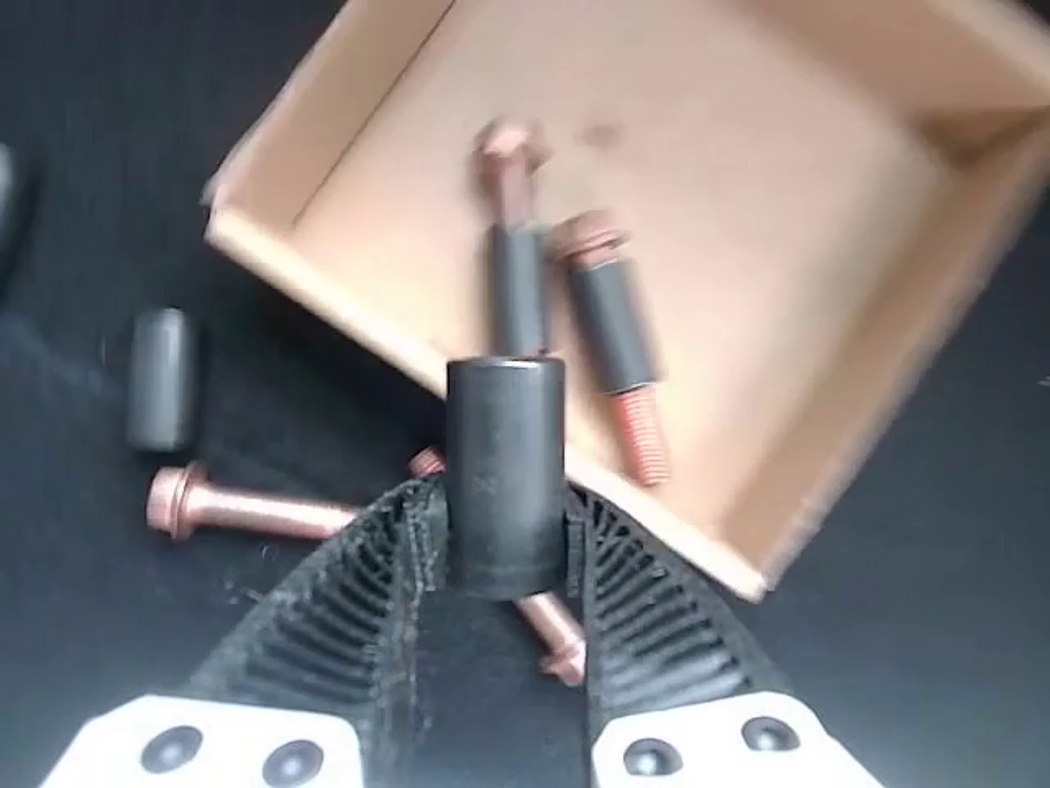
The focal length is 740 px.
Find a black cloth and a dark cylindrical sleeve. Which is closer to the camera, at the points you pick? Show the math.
Black cloth: at (906, 624), depth ≈ 22.0 cm
Dark cylindrical sleeve: at (504, 430), depth ≈ 11.4 cm
Compare the depths: 11.4 < 22.0
Closer to the camera: dark cylindrical sleeve
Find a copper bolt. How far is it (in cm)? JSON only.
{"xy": [184, 501], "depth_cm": 19.5}
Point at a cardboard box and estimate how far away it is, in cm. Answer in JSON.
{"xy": [817, 168], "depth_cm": 21.3}
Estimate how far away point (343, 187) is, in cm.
20.5
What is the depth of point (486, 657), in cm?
21.4
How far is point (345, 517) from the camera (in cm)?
20.2
